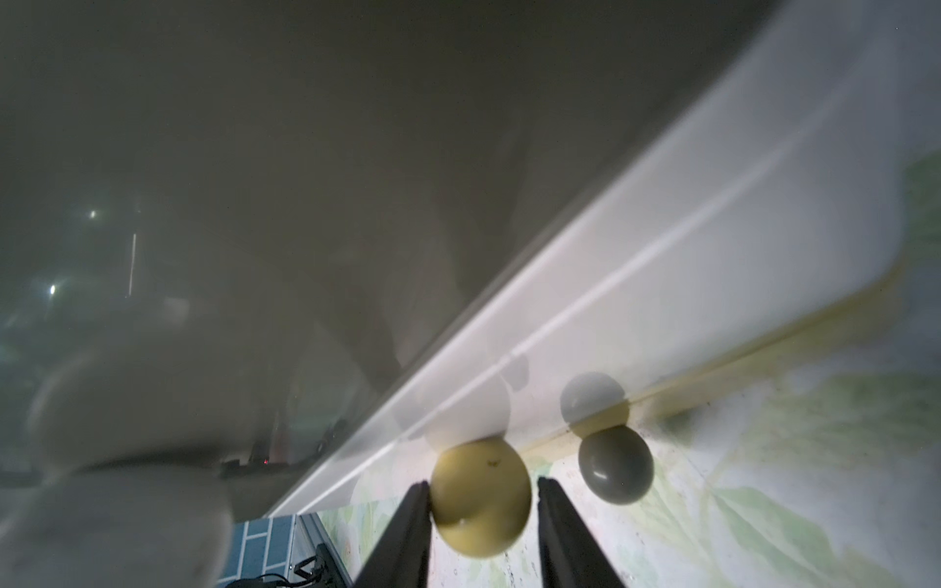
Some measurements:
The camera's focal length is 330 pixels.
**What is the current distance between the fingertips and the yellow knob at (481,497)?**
around 1.3 centimetres

